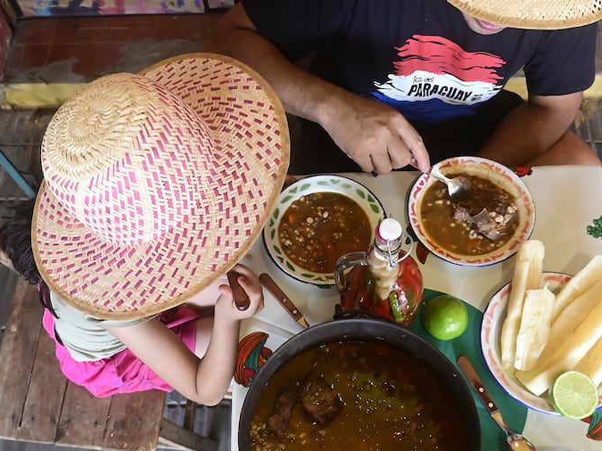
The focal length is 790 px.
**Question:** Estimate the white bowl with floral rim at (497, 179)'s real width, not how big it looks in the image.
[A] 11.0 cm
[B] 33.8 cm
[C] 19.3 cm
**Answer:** [C] 19.3 cm

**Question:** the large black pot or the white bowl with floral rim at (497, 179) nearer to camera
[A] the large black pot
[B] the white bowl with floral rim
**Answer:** [A] the large black pot

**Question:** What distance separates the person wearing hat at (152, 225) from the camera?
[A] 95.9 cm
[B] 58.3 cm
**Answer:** [A] 95.9 cm

